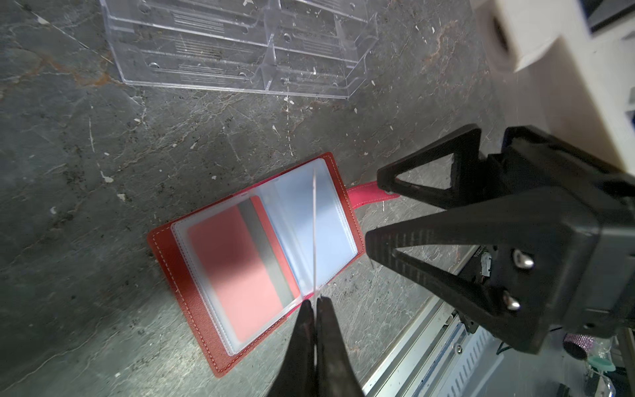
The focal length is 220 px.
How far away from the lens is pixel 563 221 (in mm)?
73

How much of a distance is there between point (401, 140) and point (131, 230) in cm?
28.6

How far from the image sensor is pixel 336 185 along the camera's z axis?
220mm

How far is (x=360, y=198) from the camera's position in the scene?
0.763ft

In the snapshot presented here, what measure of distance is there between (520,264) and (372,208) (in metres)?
0.162

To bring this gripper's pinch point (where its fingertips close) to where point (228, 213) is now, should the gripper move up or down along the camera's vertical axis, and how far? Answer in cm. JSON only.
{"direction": "up", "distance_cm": 3.3}

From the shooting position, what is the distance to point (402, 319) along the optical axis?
0.254 m

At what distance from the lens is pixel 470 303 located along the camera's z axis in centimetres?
10.4

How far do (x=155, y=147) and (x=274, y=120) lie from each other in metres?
0.093

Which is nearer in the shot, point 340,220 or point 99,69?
point 99,69

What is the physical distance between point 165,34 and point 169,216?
125mm

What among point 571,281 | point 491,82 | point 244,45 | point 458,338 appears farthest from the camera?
point 491,82

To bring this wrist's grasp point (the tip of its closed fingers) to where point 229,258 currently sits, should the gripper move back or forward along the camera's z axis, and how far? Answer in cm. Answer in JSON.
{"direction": "forward", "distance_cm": 6.6}

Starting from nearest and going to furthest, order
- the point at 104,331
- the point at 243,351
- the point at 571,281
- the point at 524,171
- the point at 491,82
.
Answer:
the point at 571,281 → the point at 524,171 → the point at 104,331 → the point at 243,351 → the point at 491,82

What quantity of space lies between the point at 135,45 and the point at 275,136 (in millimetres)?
112

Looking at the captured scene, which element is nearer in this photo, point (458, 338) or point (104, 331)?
point (104, 331)

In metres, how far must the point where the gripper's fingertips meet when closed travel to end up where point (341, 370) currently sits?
0.037

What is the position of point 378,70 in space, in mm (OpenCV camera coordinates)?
(78, -139, 283)

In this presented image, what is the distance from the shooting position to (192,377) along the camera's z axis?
149mm

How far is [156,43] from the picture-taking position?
0.526ft

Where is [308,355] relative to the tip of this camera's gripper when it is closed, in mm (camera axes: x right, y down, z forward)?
(-2, -6, -30)

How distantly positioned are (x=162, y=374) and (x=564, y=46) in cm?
25.7

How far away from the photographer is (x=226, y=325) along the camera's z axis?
15.5 centimetres

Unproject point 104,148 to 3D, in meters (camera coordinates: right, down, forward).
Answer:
(-0.134, -0.023, 0.139)

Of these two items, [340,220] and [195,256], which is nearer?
[195,256]

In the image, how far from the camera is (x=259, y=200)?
17.5 centimetres

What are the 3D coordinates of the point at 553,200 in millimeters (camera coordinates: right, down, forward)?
(84, 4, 79)
